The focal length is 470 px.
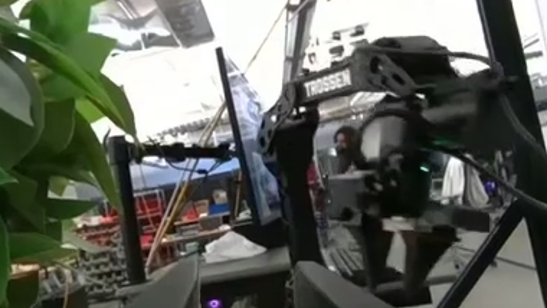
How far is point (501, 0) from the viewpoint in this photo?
2.262 ft

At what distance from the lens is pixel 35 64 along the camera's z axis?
0.14 meters

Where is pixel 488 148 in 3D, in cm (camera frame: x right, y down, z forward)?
(20.3, -0.3, 48.1)

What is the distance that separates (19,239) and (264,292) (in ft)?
2.87

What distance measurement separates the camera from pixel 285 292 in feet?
3.06

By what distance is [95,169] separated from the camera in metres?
0.16

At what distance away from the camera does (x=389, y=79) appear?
0.52 metres

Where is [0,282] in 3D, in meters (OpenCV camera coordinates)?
(-0.065, 0.030, 0.100)

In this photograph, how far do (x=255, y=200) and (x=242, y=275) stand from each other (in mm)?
202

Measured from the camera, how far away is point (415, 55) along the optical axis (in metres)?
0.51

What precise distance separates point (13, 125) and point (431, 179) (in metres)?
0.45

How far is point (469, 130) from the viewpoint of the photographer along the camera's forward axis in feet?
1.56

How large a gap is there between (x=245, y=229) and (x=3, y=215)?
1094mm

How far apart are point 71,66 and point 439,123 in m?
0.42

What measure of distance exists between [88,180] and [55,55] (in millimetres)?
50

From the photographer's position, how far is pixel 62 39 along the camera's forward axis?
0.15 m

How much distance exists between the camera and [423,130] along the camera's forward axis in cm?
50.1

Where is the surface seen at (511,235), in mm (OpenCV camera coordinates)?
(331, 117, 698)
